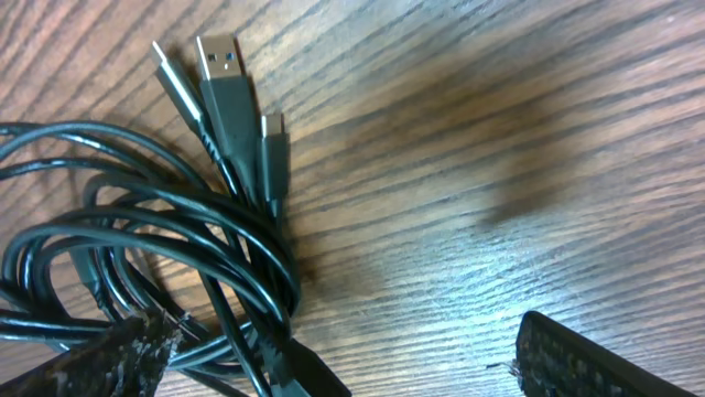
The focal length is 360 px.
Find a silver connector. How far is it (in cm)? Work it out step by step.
Position in the image: (218, 64)
Edges: (199, 58), (236, 53)
Size in pixels = √((236 − 199)² + (58 − 53)²) = 37 px
Actual size ≈ 1.2 cm
Depth = focal length × actual size ÷ size in pixels = 360 × 1.2 ÷ 37 = 11.7 cm
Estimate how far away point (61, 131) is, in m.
0.138
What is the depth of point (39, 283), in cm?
14.0
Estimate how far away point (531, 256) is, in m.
0.122
